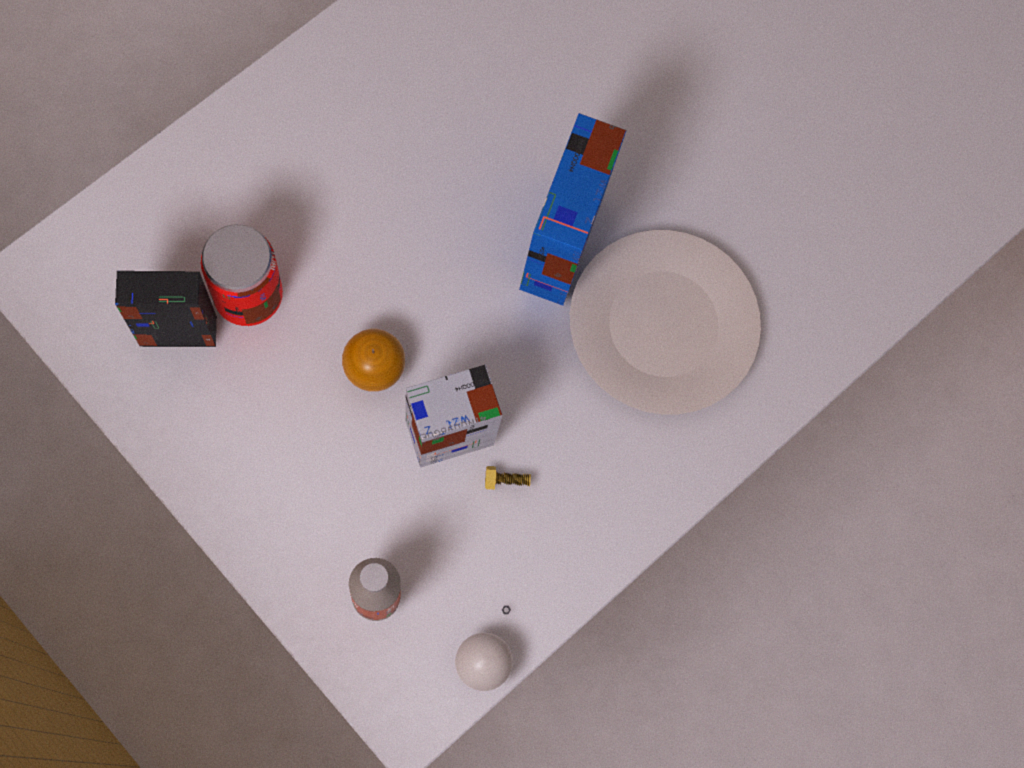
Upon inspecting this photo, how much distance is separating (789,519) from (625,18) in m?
1.12

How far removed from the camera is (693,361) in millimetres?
1938

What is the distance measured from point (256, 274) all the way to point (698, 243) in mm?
562

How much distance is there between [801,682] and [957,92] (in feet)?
3.77

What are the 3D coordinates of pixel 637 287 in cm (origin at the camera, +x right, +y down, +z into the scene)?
(15.8, -12.1, 195.7)

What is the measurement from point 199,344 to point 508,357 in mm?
378

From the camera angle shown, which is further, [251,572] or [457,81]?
[457,81]

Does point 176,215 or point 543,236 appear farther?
point 176,215

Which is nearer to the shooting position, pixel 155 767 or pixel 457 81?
pixel 457 81

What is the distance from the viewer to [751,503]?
2830 millimetres

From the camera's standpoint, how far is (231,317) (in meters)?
1.88

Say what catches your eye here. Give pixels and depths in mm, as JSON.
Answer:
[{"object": "jar", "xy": [242, 275], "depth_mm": 1779}, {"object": "box", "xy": [571, 208], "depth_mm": 1758}]

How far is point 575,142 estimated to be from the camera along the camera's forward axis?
5.834 feet

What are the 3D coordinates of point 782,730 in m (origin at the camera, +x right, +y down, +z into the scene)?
(0.475, 0.609, 2.732)

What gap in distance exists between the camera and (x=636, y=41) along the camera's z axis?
6.717 ft

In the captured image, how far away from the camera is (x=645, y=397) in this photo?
1912 mm

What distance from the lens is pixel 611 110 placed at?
6.627 feet

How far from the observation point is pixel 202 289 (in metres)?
1.77
